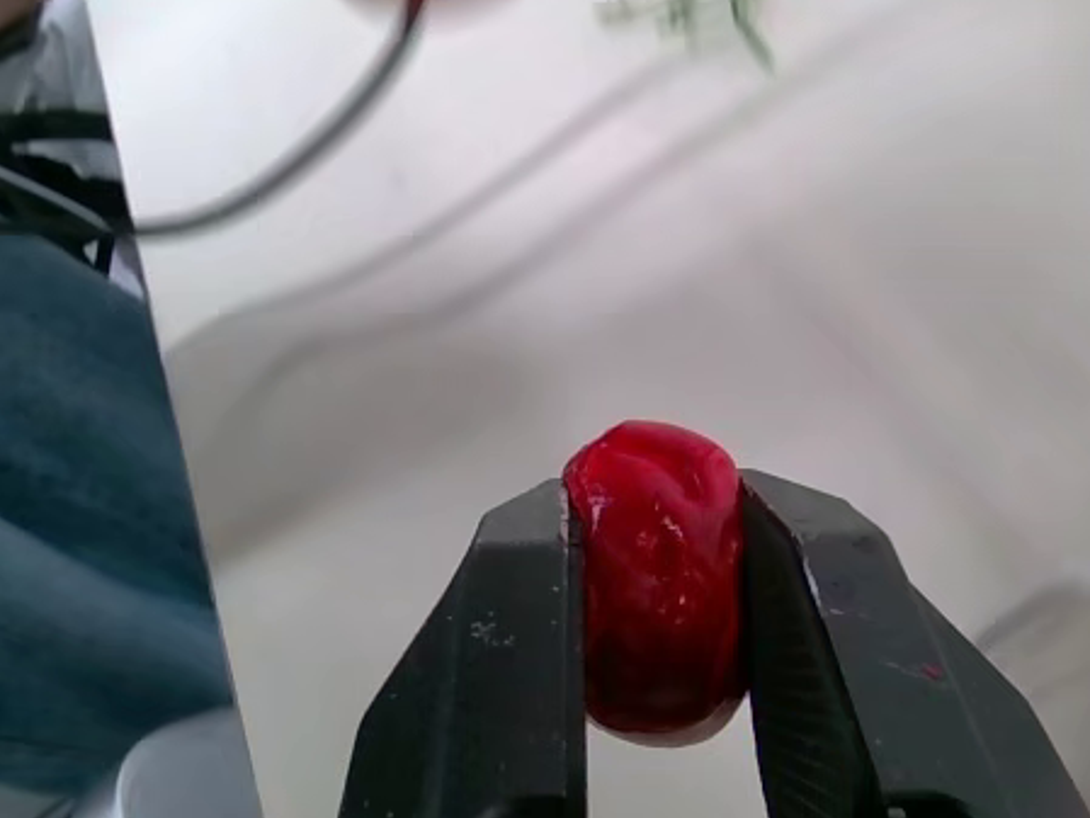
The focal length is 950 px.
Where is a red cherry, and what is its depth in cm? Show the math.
Location: (651, 489)
Edges: (650, 422), (658, 743)
Span in pixels = √((658 - 650)² + (743 - 422)²) = 321 px
Real span ≈ 3.0 cm
Distance = focal length · real span / span in pixels = 950 · 3.0 / 321 = 8.9 cm
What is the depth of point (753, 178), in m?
0.256
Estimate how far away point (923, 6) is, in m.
0.255
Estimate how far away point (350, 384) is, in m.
0.284
